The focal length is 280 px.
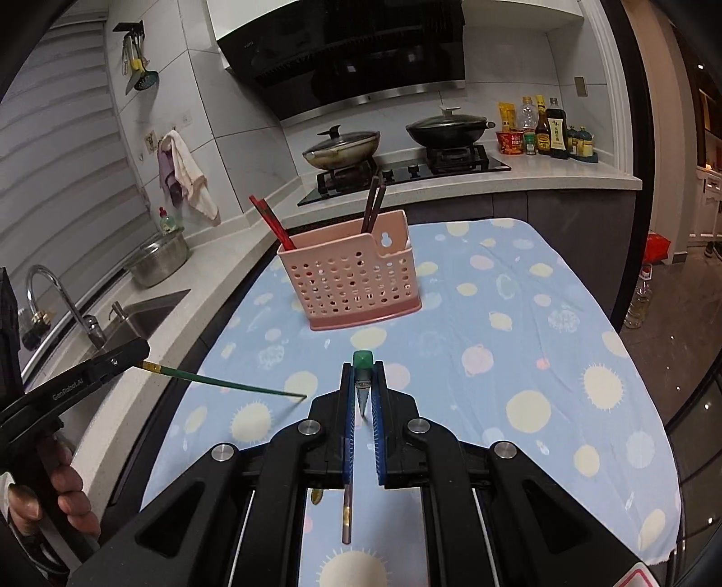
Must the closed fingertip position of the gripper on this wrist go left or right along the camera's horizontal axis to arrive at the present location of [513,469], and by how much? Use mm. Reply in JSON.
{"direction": "right", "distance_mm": 38}

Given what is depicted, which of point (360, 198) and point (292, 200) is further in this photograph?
point (292, 200)

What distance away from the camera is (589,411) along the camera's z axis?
8.42 inches

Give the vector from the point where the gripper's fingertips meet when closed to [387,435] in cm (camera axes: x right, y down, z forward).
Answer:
(0.6, 0.3, -5.2)

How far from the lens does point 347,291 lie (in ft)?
1.33

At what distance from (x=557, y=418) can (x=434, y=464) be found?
10.37 inches

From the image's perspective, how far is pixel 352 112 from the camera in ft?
3.65

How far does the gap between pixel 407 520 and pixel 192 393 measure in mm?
387

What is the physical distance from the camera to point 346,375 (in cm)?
11.1

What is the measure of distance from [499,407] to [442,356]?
10.4cm

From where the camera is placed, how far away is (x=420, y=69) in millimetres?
854

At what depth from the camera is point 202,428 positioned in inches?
12.93

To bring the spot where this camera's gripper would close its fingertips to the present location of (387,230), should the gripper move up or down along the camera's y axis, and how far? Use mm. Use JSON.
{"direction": "up", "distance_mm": 147}

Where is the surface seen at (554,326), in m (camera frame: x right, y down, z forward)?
(0.269, 0.033, 0.324)

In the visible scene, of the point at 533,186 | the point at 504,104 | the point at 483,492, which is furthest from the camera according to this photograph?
the point at 504,104

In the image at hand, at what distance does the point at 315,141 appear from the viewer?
1225 mm

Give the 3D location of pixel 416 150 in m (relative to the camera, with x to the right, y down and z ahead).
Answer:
(0.257, -0.729, 1.177)

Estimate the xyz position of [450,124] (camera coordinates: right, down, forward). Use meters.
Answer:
(0.299, -0.613, 0.783)

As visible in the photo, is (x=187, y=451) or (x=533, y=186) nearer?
(x=187, y=451)

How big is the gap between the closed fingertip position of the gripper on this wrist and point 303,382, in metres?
0.26

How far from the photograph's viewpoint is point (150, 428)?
1.089 ft

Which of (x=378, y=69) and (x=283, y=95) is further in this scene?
(x=283, y=95)

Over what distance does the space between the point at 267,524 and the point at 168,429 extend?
45.4cm

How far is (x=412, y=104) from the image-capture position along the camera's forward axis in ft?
3.45

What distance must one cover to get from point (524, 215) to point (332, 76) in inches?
37.51

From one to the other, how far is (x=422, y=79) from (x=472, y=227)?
86.2 cm

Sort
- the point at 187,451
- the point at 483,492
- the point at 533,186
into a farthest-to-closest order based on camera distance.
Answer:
the point at 533,186, the point at 187,451, the point at 483,492
